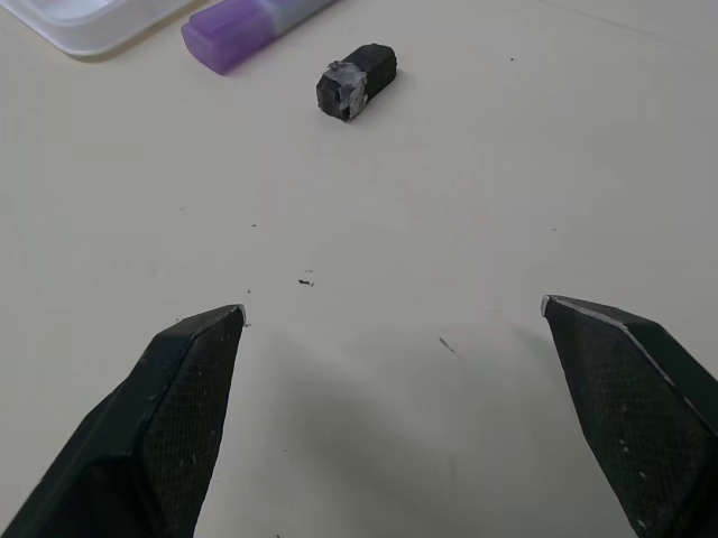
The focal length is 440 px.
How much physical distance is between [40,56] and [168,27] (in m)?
0.06

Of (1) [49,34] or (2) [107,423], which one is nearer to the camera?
(2) [107,423]

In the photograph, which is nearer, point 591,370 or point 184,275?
point 591,370

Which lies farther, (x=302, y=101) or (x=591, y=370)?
(x=302, y=101)

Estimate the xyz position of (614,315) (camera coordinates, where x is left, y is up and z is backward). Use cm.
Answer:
(-4.7, -0.8, -8.0)

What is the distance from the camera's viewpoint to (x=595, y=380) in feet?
0.27

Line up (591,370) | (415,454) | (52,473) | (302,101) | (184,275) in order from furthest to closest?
(302,101), (184,275), (415,454), (591,370), (52,473)

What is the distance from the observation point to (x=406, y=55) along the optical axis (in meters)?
0.20

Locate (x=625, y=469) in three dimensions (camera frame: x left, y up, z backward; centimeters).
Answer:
(-4.4, -3.3, -7.2)

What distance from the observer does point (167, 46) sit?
21.0 centimetres

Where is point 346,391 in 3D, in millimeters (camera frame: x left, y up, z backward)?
(3, -33, -120)

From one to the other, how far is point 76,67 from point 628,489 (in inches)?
9.99

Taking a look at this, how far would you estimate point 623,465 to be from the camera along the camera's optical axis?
0.07 metres

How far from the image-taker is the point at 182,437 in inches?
2.63

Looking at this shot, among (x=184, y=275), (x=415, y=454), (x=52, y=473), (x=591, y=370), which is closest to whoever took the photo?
(x=52, y=473)

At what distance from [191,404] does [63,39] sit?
0.712 feet

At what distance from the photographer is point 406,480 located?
107 mm

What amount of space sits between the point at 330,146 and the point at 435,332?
0.09 metres

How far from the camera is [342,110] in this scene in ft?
0.58

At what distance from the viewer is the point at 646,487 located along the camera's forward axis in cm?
6.7

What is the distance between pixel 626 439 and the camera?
0.235 feet

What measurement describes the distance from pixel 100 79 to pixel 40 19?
0.05 m

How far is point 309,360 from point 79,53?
0.626 feet
